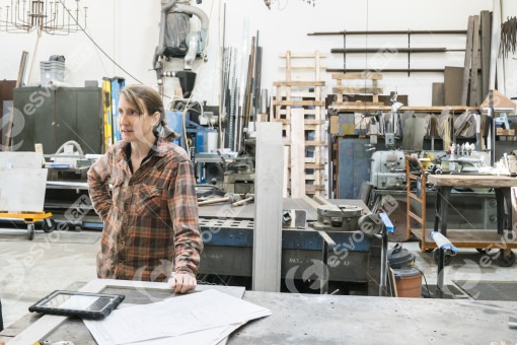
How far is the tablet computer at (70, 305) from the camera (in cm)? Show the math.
Opposite edges: (28, 310), (124, 295)
True span ≈ 25.8 cm
Span in pixels = sqrt((124 - 28)^2 + (310 - 295)^2) = 97 px
Focal length ≈ 480 px
Depth = focal length * true span / span in pixels = 480 * 25.8 / 97 = 127.7 cm
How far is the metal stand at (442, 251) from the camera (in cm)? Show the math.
Opposite edges: (434, 231), (441, 297)
True span ≈ 28.0 cm
Span in pixels = sqrt((441 - 434)^2 + (297 - 231)^2) = 66 px
Depth = focal length * true span / span in pixels = 480 * 28.0 / 66 = 203.6 cm
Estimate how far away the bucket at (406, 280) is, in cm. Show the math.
Opposite edges: (391, 273), (421, 273)
True span ≈ 16.9 cm
Span in pixels = 421 - 391 = 30 px
Depth = focal length * true span / span in pixels = 480 * 16.9 / 30 = 270.4 cm
